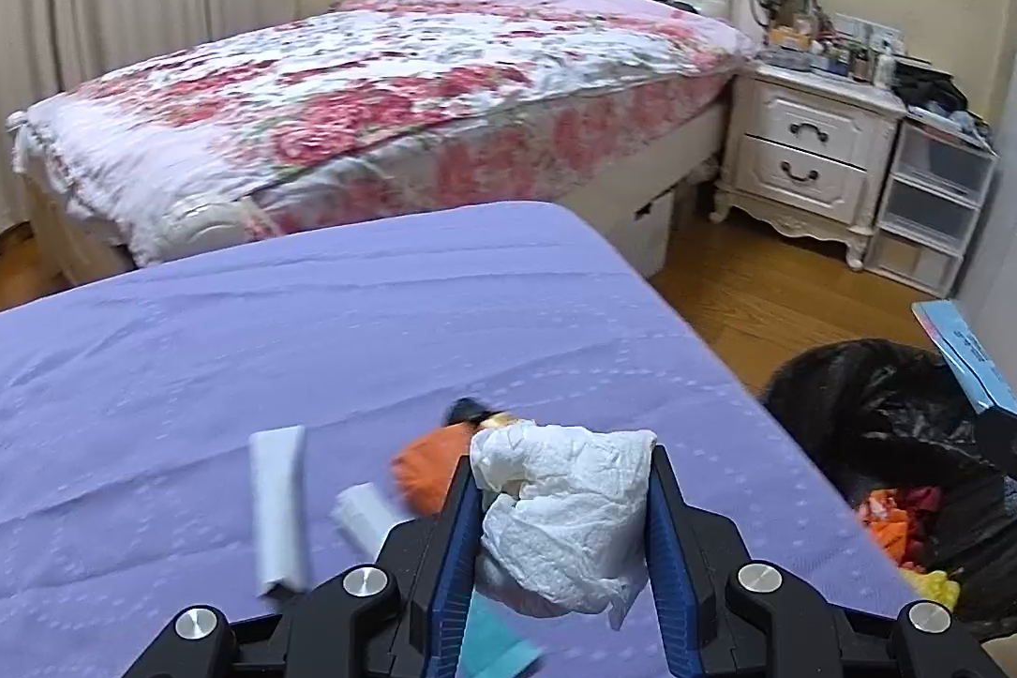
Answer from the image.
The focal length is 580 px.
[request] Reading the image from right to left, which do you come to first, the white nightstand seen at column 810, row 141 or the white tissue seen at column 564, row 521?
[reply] The white nightstand
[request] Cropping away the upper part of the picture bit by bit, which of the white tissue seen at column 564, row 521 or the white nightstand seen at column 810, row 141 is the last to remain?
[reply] The white tissue
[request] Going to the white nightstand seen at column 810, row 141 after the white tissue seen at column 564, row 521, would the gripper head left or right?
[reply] Right
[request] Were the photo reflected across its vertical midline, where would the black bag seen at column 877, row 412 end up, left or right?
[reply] Left
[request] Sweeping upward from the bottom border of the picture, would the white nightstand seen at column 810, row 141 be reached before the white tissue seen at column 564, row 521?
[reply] No
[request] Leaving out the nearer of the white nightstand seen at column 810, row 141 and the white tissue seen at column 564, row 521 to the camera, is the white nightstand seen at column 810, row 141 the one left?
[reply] Yes
